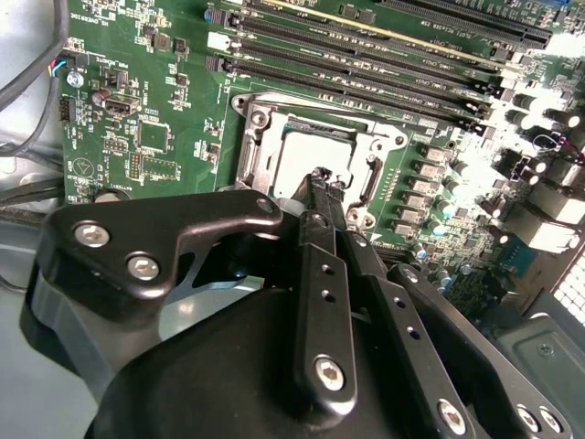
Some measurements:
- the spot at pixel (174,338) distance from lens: 6.7 centimetres
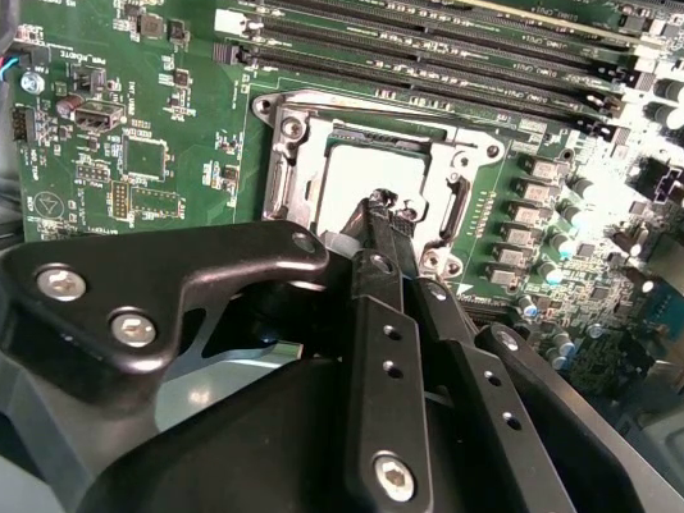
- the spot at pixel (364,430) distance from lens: 6.9 centimetres
